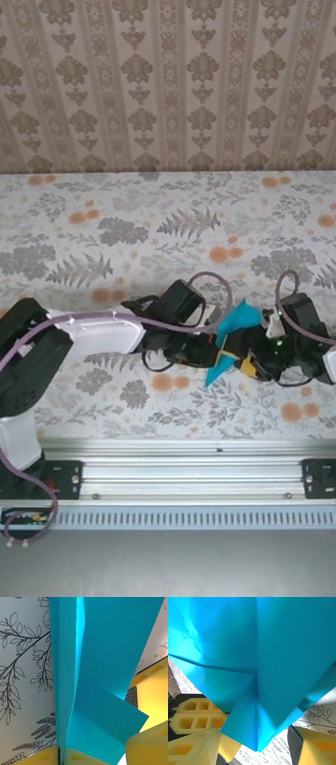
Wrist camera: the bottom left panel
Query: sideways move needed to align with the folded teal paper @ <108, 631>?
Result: Right 1in
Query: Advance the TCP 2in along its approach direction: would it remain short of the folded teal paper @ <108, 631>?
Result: No
